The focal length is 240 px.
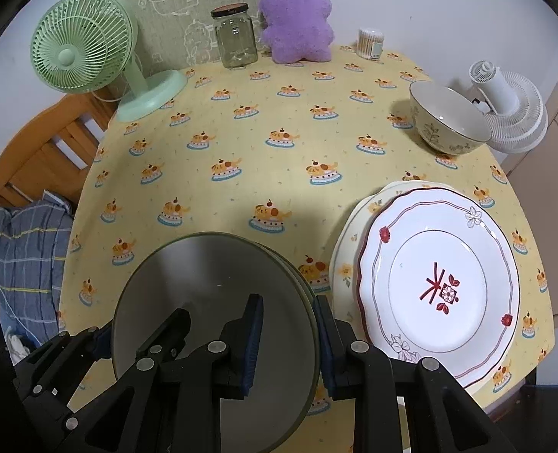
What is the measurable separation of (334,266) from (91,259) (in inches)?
12.05

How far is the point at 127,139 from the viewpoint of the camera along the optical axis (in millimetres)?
340

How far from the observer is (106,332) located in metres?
0.10

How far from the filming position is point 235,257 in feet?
0.43

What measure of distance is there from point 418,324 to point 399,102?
0.34 metres

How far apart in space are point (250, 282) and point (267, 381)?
62mm

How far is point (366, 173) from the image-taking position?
25.6 centimetres

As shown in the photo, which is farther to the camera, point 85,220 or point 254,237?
point 85,220

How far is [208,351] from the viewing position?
0.237 ft

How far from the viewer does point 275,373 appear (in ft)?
0.38

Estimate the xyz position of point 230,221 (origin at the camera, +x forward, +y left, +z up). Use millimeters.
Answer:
(245, 51, 5)

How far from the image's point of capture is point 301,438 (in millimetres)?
144

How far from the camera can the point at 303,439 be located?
0.14 m

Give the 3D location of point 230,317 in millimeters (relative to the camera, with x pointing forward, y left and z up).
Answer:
(144, 32, -60)

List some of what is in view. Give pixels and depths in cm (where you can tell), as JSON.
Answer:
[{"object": "cream bowl", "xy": [449, 122]}, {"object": "green fan", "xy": [85, 50]}, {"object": "purple plush toy", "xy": [296, 23]}, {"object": "white plate", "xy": [441, 283], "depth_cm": 17.0}, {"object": "glass jar", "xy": [236, 38]}, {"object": "cream plate", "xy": [345, 271], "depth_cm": 17.0}]

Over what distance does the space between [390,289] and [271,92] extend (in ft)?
1.11

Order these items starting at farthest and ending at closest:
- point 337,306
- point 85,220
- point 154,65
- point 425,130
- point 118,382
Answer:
point 154,65, point 85,220, point 425,130, point 337,306, point 118,382

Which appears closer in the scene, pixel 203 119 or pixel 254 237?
pixel 254 237
